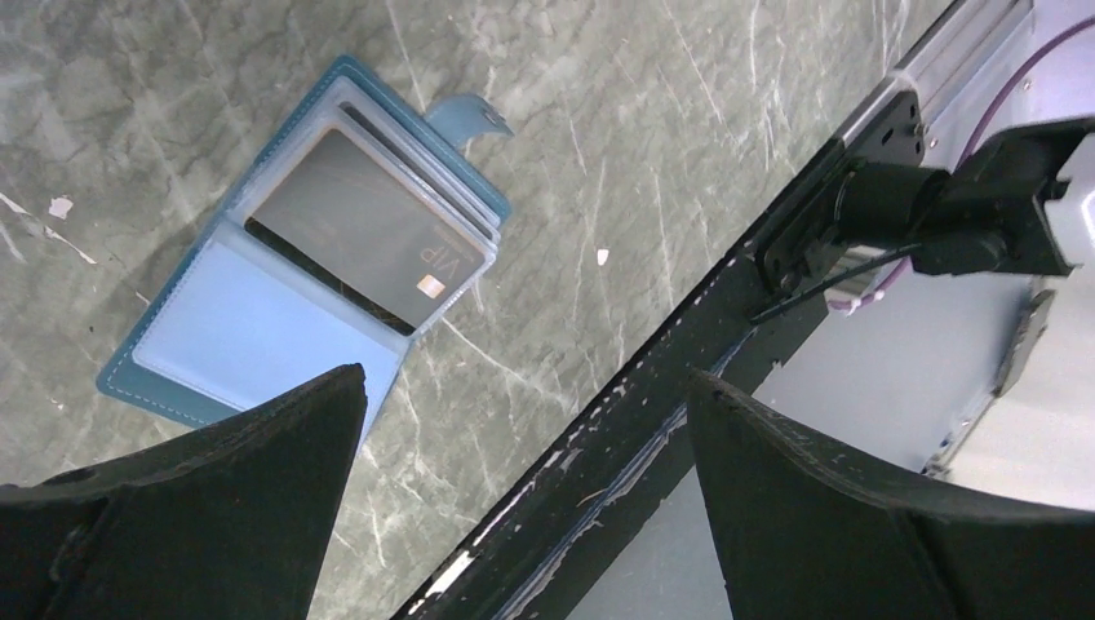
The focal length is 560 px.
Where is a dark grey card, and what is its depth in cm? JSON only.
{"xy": [344, 220], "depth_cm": 22.5}
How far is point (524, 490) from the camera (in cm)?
35.1
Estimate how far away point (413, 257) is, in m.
0.244
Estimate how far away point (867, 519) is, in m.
0.066
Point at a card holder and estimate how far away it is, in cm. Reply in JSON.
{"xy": [248, 326], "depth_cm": 21.7}
